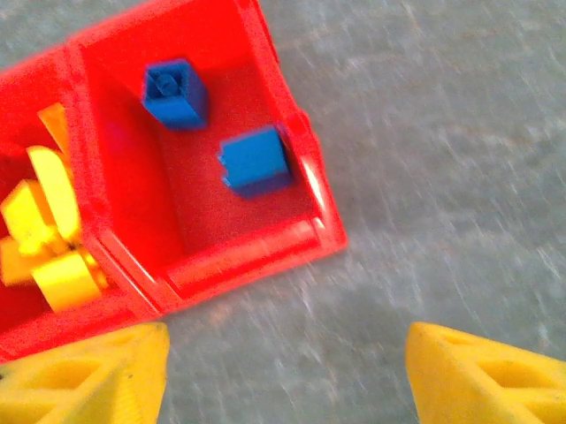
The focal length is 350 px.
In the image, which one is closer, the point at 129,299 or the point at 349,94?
the point at 129,299

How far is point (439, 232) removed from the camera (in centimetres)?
22.0

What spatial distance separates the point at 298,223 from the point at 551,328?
0.510ft

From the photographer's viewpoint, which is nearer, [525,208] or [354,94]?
[525,208]

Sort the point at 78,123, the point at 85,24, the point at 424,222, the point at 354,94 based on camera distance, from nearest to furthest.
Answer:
the point at 78,123
the point at 424,222
the point at 354,94
the point at 85,24

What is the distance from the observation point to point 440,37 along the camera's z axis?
25.5 cm

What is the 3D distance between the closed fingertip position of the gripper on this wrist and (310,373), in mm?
139

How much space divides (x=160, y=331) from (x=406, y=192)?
18.7cm

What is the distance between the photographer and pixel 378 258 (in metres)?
0.224

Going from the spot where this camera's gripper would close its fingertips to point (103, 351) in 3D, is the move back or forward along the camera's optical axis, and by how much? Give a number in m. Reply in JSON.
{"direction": "back", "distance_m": 0.020}

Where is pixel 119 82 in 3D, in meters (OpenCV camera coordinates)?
(-0.121, -0.092, 0.248)

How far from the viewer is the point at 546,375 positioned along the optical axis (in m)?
0.064

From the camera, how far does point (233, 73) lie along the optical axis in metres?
0.274

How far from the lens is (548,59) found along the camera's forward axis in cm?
23.4

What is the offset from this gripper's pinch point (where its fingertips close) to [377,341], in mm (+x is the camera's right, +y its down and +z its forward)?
(55, 46, 118)

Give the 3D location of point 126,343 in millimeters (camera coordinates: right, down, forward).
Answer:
(-36, 30, 77)

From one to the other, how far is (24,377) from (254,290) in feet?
0.573

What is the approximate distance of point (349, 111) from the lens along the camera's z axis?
25.4 cm

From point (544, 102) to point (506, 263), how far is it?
0.113 meters

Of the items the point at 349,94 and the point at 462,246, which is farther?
the point at 349,94

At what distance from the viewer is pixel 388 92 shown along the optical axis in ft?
0.827

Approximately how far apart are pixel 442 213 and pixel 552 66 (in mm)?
128

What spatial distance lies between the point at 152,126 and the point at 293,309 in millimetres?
178

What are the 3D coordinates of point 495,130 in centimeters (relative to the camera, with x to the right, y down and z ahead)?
(14.0, -5.3, 22.9)

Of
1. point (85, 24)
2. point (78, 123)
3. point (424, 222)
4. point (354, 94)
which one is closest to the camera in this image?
point (78, 123)

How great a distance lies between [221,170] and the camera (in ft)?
0.852

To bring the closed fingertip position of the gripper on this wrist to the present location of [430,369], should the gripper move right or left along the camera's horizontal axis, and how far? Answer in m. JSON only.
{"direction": "right", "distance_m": 0.033}
